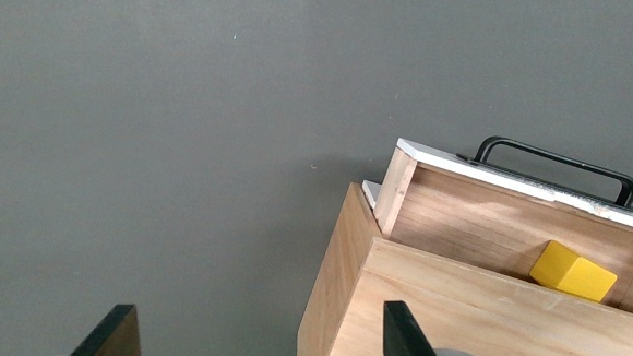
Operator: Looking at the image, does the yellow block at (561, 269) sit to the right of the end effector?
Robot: yes
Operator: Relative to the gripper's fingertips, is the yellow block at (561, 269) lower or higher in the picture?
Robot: higher
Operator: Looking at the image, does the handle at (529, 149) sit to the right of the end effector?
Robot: yes
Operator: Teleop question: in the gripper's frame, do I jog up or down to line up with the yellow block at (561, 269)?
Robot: down
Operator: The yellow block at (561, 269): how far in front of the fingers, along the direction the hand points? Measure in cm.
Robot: roughly 25.6 centimeters
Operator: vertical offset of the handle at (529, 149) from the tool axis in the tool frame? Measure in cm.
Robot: up 6.1 centimeters
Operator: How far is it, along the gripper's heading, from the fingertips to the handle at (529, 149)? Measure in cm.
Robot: roughly 26.2 centimeters
